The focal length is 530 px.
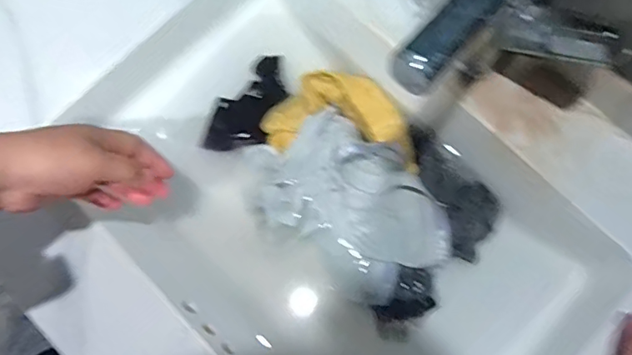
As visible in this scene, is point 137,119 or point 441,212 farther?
point 137,119

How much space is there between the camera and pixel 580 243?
1.803ft

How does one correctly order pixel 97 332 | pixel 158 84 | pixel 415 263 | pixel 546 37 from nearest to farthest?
pixel 546 37 < pixel 97 332 < pixel 415 263 < pixel 158 84

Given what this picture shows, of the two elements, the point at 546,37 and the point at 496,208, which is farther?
the point at 496,208

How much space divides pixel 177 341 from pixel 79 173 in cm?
19.6

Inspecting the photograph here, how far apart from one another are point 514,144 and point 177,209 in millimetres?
374

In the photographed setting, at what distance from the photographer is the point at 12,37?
1.895 feet

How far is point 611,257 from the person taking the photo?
53.1 cm

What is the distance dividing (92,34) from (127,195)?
20.3cm

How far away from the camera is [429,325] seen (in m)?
0.579

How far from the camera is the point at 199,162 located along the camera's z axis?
615mm

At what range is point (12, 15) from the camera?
0.580 meters

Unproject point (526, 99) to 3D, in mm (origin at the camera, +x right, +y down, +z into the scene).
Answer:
(215, -80, 543)

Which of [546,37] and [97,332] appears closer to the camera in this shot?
[546,37]

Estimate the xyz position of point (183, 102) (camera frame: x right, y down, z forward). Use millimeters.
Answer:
(-162, -92, 647)

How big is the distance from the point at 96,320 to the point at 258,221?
197mm

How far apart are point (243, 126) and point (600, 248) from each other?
1.316ft

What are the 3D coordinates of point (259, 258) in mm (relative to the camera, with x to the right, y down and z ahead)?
(-63, 92, 599)

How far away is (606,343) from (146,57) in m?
0.540

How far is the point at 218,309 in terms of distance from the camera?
58.9 centimetres

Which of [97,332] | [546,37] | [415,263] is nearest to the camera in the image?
[546,37]

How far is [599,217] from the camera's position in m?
0.533

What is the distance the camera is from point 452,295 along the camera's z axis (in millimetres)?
584
